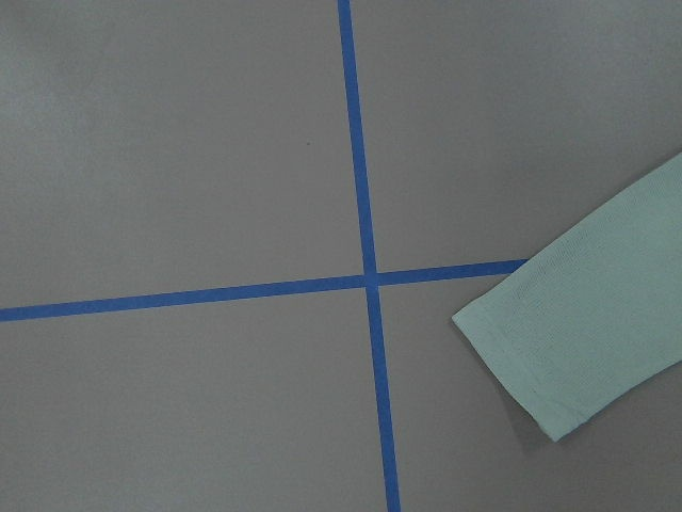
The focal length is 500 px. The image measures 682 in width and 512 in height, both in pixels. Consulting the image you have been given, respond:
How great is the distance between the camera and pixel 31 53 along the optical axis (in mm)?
409

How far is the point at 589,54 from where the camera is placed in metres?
0.40

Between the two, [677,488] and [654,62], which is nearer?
[677,488]

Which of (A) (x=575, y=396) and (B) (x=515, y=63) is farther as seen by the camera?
(B) (x=515, y=63)

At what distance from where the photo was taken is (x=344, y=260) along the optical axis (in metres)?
0.39

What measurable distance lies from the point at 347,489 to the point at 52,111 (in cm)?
38.3

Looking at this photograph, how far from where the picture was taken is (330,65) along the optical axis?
0.40 metres

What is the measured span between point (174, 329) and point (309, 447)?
0.457 ft

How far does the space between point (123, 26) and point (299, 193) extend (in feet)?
0.67

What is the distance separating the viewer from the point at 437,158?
1.298ft

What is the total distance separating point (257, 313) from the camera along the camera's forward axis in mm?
388

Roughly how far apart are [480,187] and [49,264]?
0.35m

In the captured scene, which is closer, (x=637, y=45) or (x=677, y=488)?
(x=677, y=488)

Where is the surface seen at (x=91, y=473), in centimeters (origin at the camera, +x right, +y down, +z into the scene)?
(-19.3, 16.5, 38.1)

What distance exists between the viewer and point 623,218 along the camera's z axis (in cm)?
38.7

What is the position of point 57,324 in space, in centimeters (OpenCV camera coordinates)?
(-22.5, 5.2, 39.1)

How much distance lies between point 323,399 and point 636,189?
11.60 inches

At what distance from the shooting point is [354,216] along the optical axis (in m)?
0.39

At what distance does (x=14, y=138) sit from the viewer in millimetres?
403

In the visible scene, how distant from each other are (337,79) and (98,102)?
196 mm

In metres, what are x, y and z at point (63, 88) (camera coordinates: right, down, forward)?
(-0.229, -0.140, 0.406)
